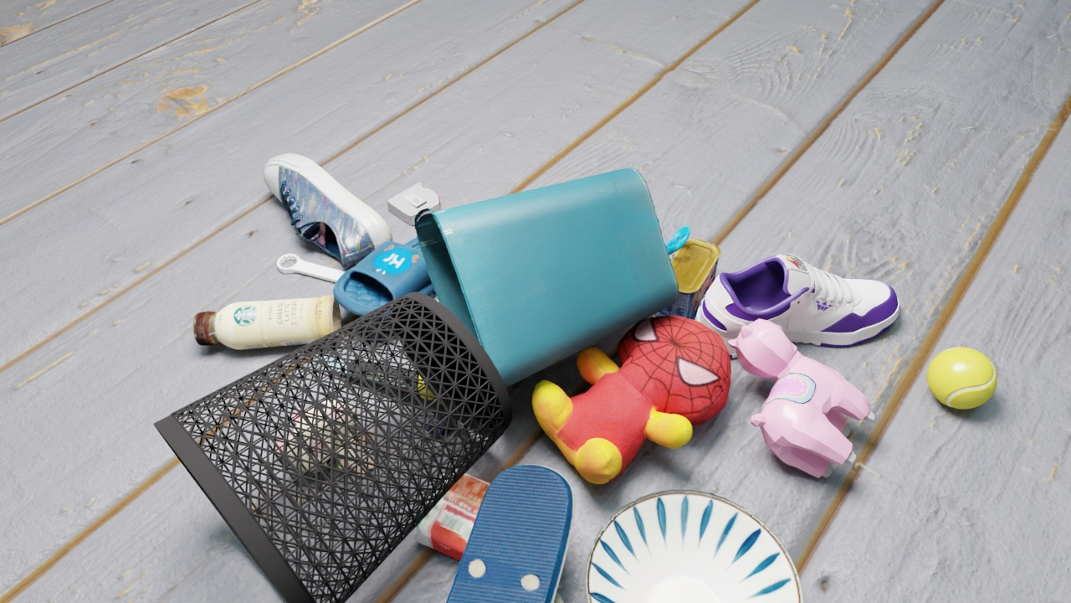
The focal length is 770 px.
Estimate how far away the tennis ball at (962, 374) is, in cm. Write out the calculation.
Opposite edges: (926, 378), (997, 378)
Real size parallel to the image plane ≈ 7.5 cm
Apparent size = 997 - 926 = 71 px
Depth = focal length · real size / apparent size = 770 · 7.5 / 71 = 81.3 cm
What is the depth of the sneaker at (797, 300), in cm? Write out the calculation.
Opposite edges: (705, 293), (900, 306)
Real size parallel to the image plane ≈ 22.1 cm
Apparent size = √((900 - 705)² + (306 - 293)²) = 195 px
Depth = focal length · real size / apparent size = 770 · 22.1 / 195 = 87.3 cm
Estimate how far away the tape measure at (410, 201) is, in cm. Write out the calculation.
Opposite edges: (394, 215), (434, 190)
Real size parallel to the image plane ≈ 6.5 cm
Apparent size = √((434 - 394)² + (215 - 190)²) = 47 px
Depth = focal length · real size / apparent size = 770 · 6.5 / 47 = 106.5 cm
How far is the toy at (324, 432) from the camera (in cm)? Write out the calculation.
Opposite edges: (274, 440), (373, 441)
Real size parallel to the image plane ≈ 10.3 cm
Apparent size = √((373 - 274)² + (441 - 440)²) = 99 px
Depth = focal length · real size / apparent size = 770 · 10.3 / 99 = 80.1 cm
